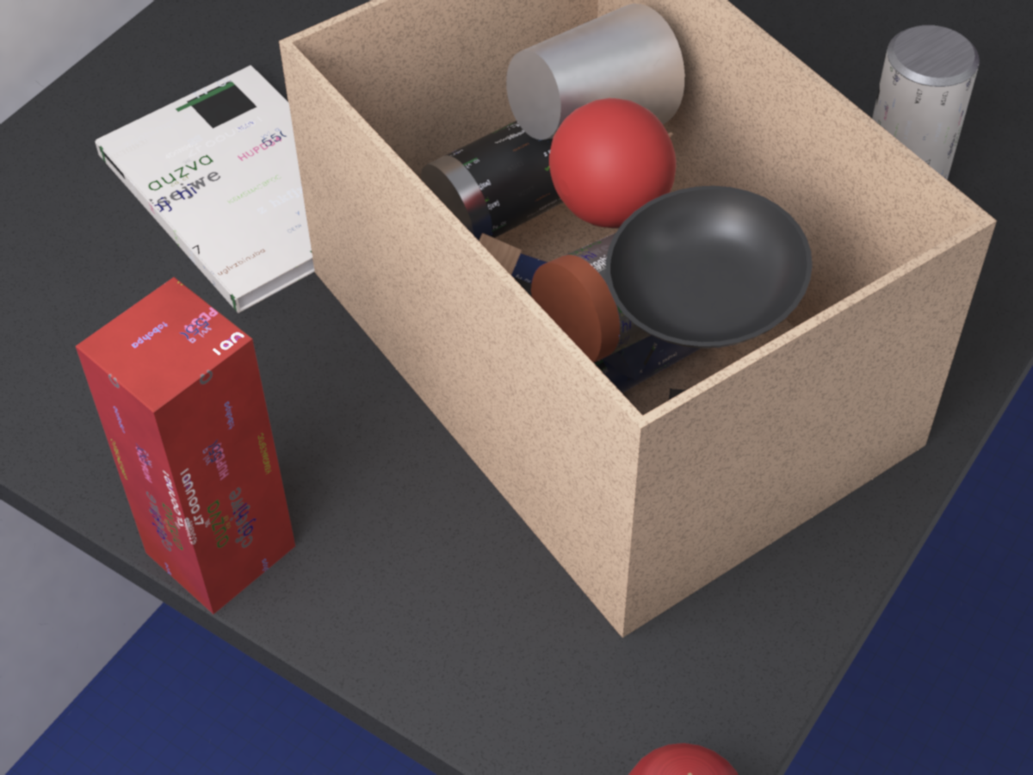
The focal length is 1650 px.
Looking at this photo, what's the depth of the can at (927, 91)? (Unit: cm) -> roughly 118.4 cm
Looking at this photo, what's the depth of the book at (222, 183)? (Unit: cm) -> roughly 126.8 cm
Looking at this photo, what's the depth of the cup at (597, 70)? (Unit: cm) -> roughly 108.5 cm
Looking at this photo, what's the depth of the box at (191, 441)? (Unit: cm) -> roughly 92.4 cm
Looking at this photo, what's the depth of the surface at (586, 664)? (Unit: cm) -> roughly 102.6 cm
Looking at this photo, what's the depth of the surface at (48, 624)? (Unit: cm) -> roughly 179.7 cm
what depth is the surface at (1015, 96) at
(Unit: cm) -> roughly 134.6 cm
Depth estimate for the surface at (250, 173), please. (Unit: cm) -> roughly 127.5 cm
